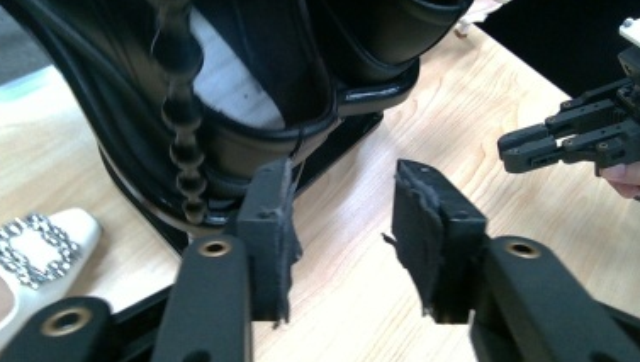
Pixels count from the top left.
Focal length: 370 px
The distance from the rack located at x=287, y=90 to the shoe located at x=7, y=265 is nine inches.
The distance from point x=199, y=248 to point x=223, y=45 is seven inches.
The distance from point x=628, y=269 to point x=605, y=203 is three inches.
The distance from point x=126, y=167 to point x=370, y=175 is ten inches.
Along the camera's viewing axis, the shoe located at x=7, y=265 is nine inches out.
Looking at point x=223, y=45 and point x=370, y=175, what sits nearer the lens is point x=223, y=45.
Measured from the camera, point x=628, y=269 is sixteen inches away.
